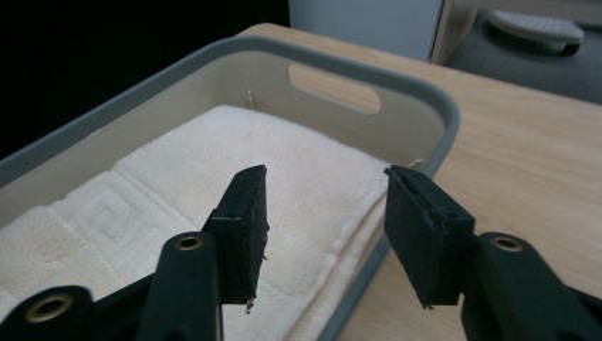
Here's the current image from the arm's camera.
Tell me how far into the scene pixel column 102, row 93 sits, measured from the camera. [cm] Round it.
The camera is 83 centimeters from pixel column 102, row 93.
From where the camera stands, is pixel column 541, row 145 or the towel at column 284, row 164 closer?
Pretty sure it's the towel at column 284, row 164.
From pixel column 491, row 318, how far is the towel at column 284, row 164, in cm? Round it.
Best guess: 14 centimeters.
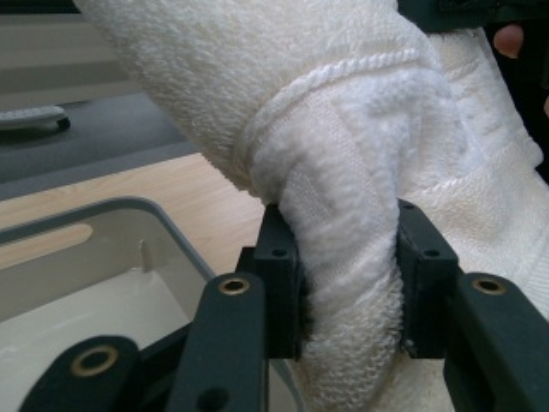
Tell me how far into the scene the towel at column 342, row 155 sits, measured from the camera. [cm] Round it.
The camera is 8 centimeters from the towel at column 342, row 155.
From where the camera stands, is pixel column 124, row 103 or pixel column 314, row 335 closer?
Pretty sure it's pixel column 314, row 335.
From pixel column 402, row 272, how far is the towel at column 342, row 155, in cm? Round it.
Best guess: 3 centimeters.
